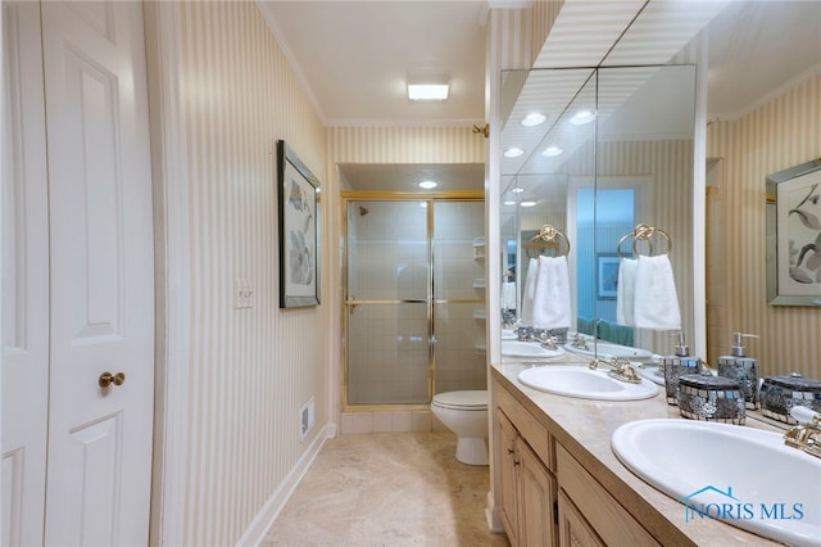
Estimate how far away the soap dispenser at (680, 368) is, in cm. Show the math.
Opposite edges: (681, 332), (671, 404)
True size ≈ 21.7 cm
Size in the image = √((681 - 671)² + (404 - 332)²) = 73 px
Focal length ≈ 370 px
Distance from the camera = focal length × true size / size in the image = 370 × 21.7 / 73 = 110.0 cm
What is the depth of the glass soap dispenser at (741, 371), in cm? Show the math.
Opposite edges: (748, 333), (748, 409)
True size ≈ 20.0 cm
Size in the image = 409 - 333 = 76 px
Distance from the camera = focal length × true size / size in the image = 370 × 20.0 / 76 = 97.4 cm
